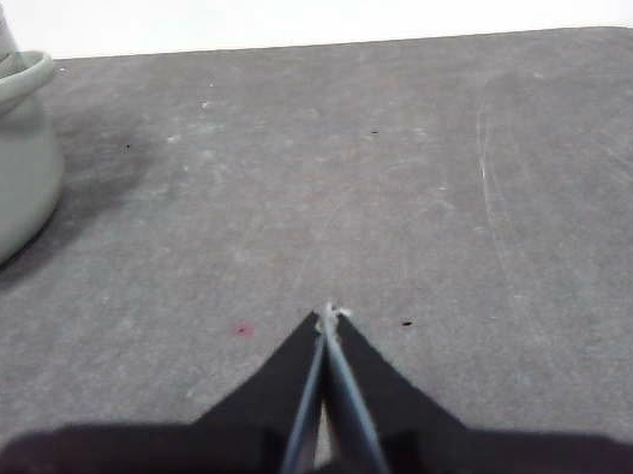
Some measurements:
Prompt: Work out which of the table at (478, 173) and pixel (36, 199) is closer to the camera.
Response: Pixel (36, 199).

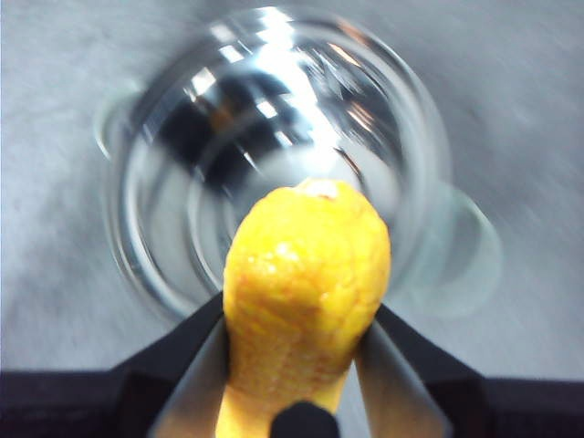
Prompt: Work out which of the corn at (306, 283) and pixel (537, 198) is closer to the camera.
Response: The corn at (306, 283).

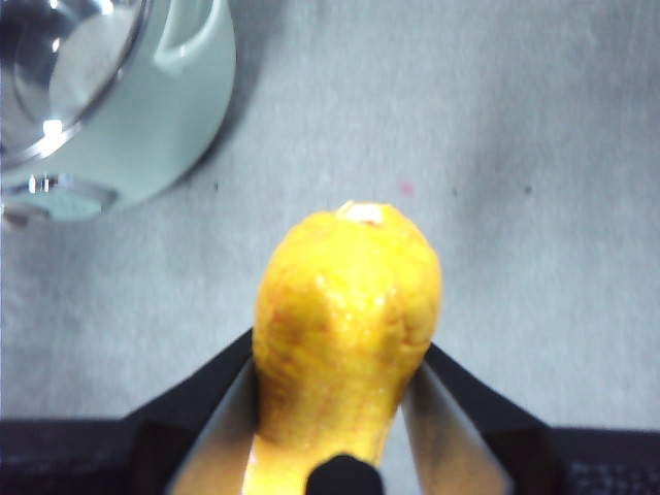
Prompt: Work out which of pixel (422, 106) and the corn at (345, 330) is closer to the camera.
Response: The corn at (345, 330).

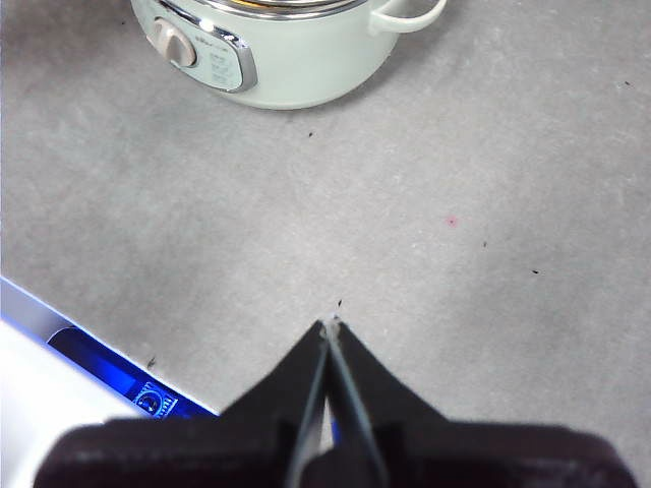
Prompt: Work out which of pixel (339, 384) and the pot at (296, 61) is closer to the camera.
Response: Pixel (339, 384).

